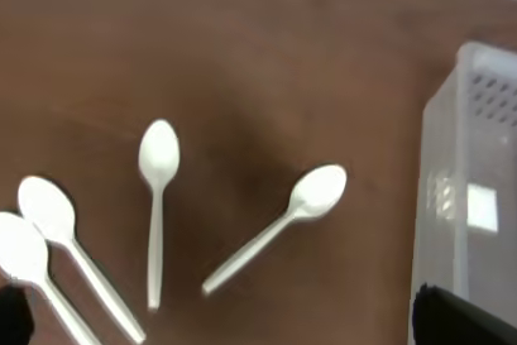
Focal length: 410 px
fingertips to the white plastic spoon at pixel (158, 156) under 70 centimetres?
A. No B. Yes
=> B.
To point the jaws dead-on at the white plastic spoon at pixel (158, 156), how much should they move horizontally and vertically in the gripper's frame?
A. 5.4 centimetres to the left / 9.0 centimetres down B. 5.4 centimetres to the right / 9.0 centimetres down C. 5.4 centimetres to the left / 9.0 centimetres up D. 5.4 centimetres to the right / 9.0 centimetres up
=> A.
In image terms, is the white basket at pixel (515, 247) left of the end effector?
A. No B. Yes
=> A.
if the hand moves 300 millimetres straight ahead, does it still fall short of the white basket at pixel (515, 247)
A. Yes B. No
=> B.
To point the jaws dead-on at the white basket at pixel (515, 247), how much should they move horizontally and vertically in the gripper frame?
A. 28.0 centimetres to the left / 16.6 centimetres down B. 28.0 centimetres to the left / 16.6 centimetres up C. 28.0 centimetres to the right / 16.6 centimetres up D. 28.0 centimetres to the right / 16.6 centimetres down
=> D.
